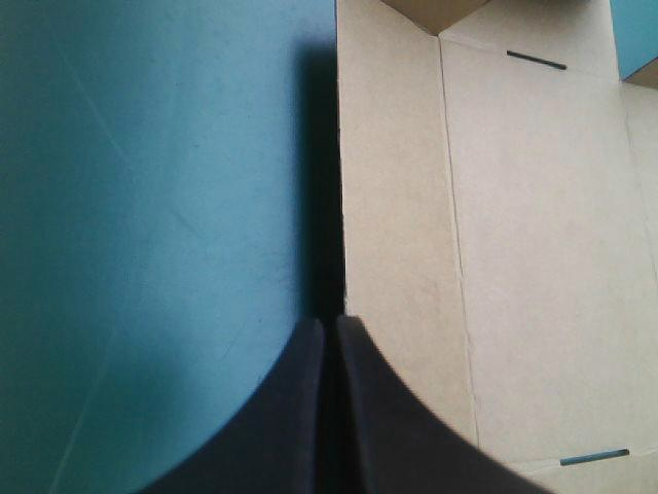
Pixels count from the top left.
what depth is the box at <514, 237> at
Answer in cm. Write numbers in words. thirty-four centimetres
Report the depth difference of point <495, 431> with respect to point <94, 404>. Answer in cm. Write numbers in words. eight centimetres
hey which is further back, point <584, 16> or point <177, 72> point <584, 16>
Is point <181, 156> more distant from the camera than 60 centimetres? True or false? false
What is the depth value of point <240, 140> in cm? Write numbers in words. twenty-eight centimetres
Under 60 centimetres from the camera, point <395, 286>? True or false? true
How far apart are the box at <514, 237> and point <240, 140> in real space, point to point in cm? Write numbers in words. nineteen centimetres
Estimate how far point <177, 72> lies from point <395, 286> in the physical scene. Answer in cm. Write numbers in words. seventeen centimetres
